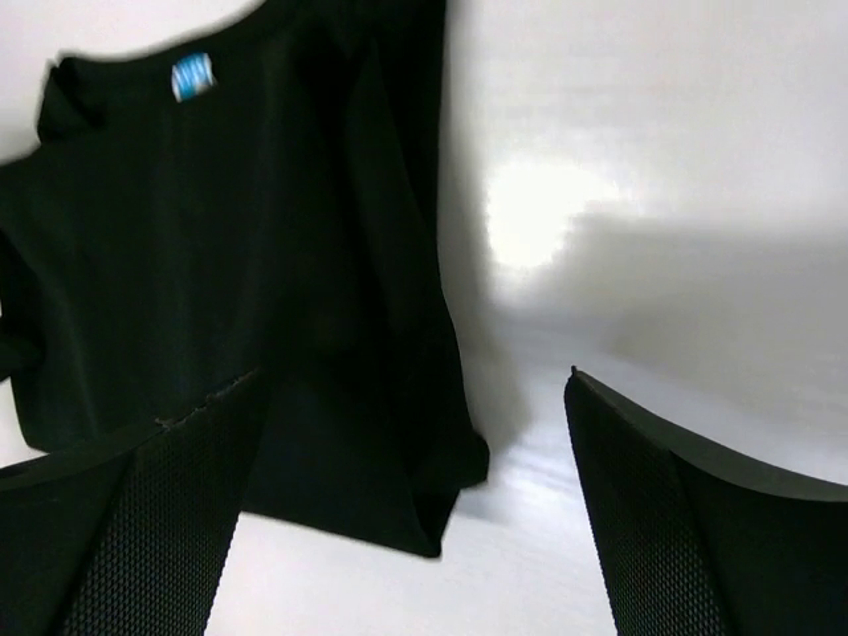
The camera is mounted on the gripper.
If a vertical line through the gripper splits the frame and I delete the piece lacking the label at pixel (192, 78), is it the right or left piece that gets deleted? Right
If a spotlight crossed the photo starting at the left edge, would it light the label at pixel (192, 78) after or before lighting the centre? Before
